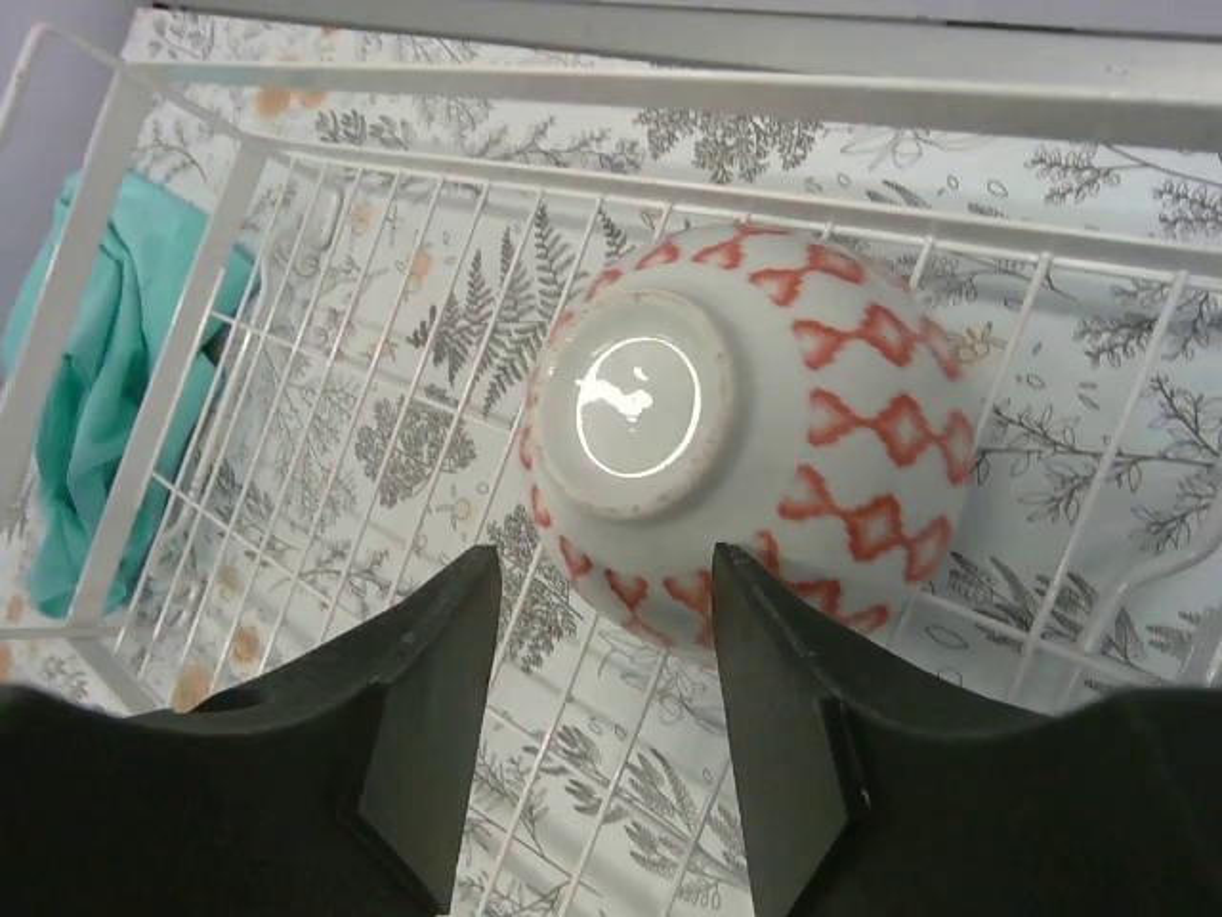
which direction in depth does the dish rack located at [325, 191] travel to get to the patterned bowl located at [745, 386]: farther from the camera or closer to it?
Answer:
Closer.
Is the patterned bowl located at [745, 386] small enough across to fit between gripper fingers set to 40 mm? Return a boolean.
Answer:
False
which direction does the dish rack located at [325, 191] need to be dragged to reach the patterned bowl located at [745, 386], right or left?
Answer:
Right.
